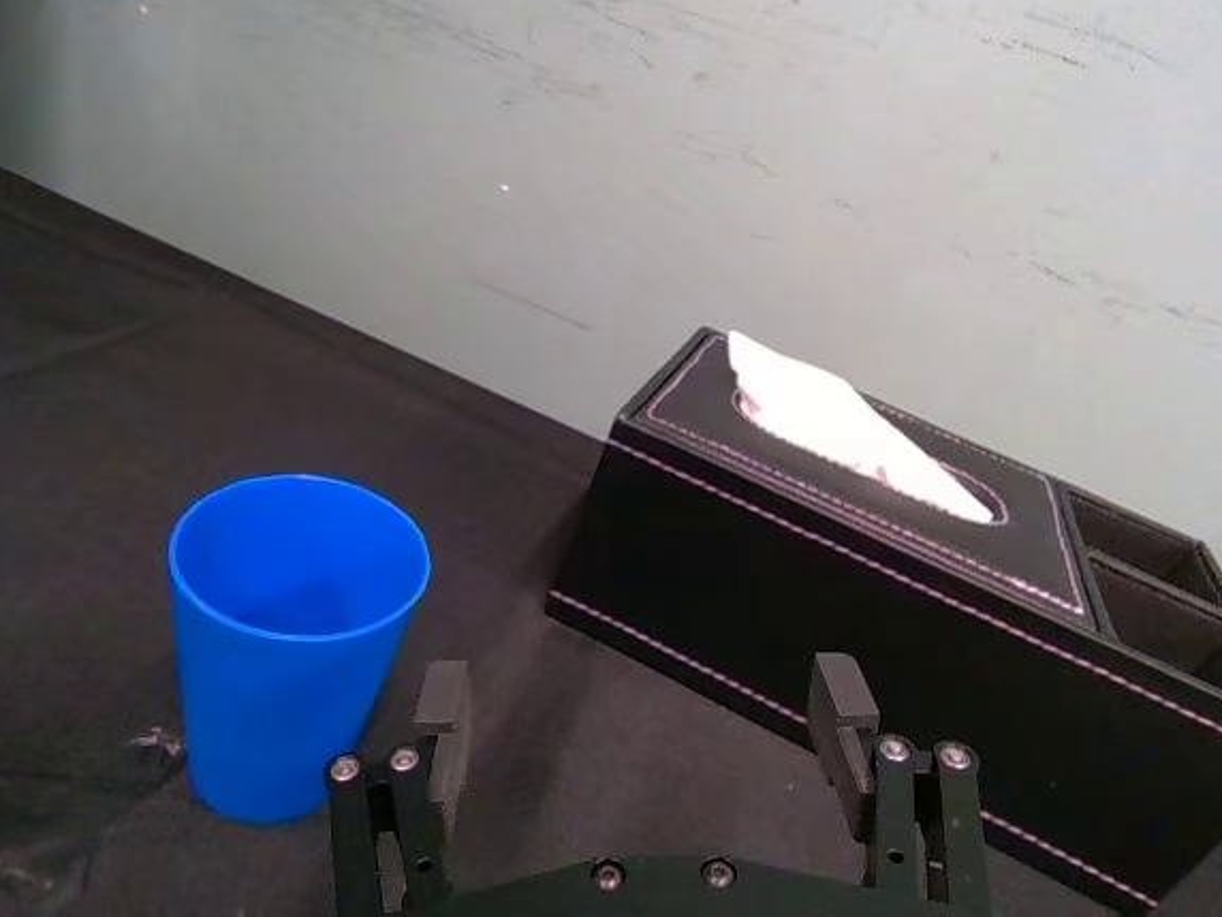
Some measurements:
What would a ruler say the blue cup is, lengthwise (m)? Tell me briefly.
0.091m, roughly.
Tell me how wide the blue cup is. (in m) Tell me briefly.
Around 0.053m, I'd say.
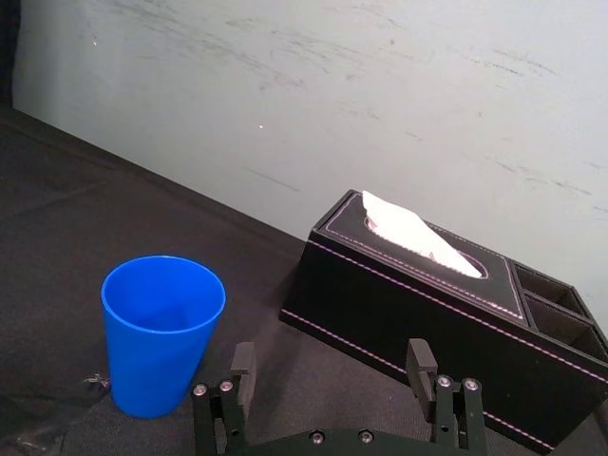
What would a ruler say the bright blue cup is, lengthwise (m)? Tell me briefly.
0.092m, roughly.
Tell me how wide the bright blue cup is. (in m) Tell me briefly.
Around 0.053m, I'd say.
